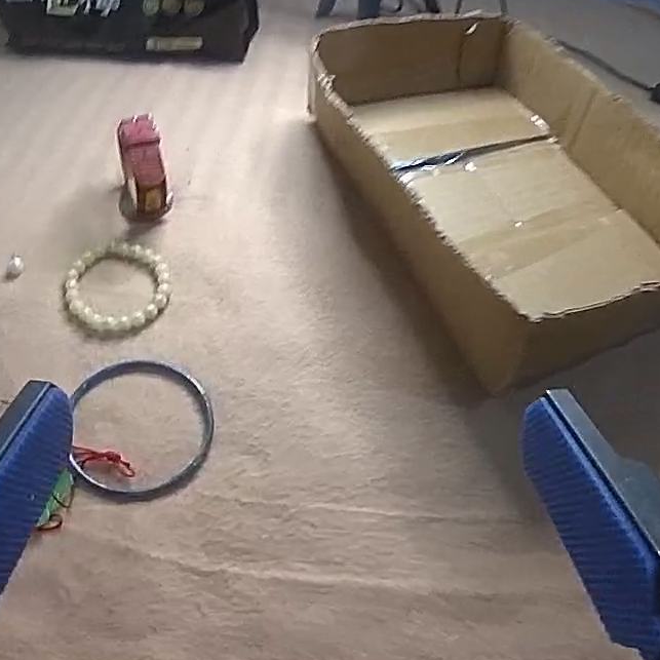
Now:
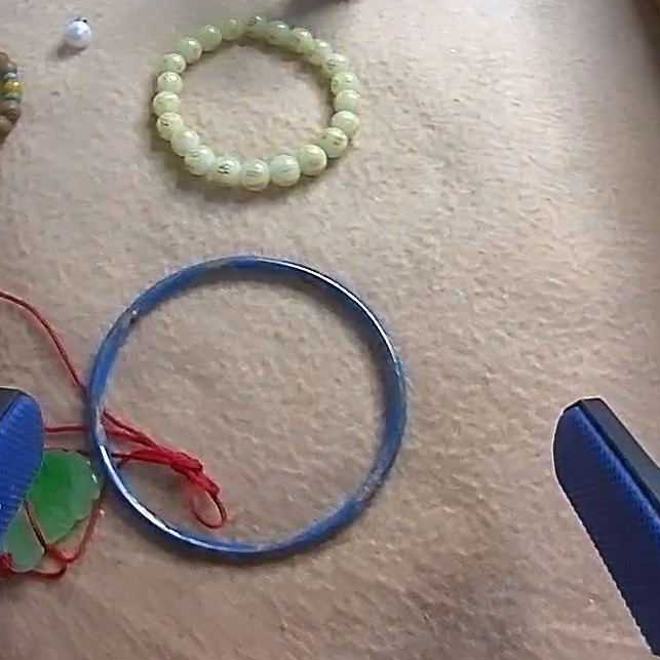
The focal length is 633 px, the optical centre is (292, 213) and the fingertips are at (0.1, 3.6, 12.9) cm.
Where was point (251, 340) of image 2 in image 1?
[134, 398]
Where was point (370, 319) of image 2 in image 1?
[189, 379]
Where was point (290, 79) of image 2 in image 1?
[135, 273]
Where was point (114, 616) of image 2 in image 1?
[90, 537]
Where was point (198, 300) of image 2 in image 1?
[105, 386]
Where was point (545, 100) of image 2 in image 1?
[274, 253]
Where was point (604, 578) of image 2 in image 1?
[341, 478]
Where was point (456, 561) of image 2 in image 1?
[253, 480]
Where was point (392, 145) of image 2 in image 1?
[191, 296]
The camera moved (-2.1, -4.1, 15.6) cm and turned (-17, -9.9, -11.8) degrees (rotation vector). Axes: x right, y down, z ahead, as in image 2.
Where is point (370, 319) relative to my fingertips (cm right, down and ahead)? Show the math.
In image 1: (189, 379)
Lens distortion: small
Corrected for the turn = (189, 379) rotated by (17, 9.9, 11.8) degrees = (289, 175)
Disparity in y = 175 - 319 = -144 px
Pixels from centre = 175 - 213 = -38 px
Depth = (focal length × move down - pixels from centre × move ahead) / disparity = (633 × (-4.1) - (-38) × 15.6) / (-144) = (-2595.3 - (-592.8)) / (-144) = -2002.5 / (-144) = 13.9 cm
Right of the camera = (x - centre x) × depth / focal length = (370 - 292) × 13.9 / 633 = 1.7 cm
Down from the camera = (y - centre y) × depth / focal length = (319 - 213) × 13.9 / 633 = 2.3 cm
Offset = (right, down, depth) - fingertips = (1.7, 2.3, 13.9) - (0.1, 3.6, 12.9) = (1.6, -1.3, 1.0) cm
Is that point where the fingertips would close? maybe
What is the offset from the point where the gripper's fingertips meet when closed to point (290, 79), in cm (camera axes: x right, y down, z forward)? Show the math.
In image 1: (135, 273)
Lens distortion: too large to triangulate
Depth ≈ 18.2 cm
Right of the camera = (x - centre x) × depth / focal length = (290 - 292) × 18.2 / 633 = -0.1 cm
Down from the camera = (y - centre y) × depth / focal length = (79 - 213) × 18.2 / 633 = -3.9 cm
Offset = (right, down, depth) - fingertips = (-0.1, -3.9, 18.2) - (0.1, 3.6, 12.9) = (-0.2, -7.5, 5.3) cm
Is that point where the fingertips would close? no
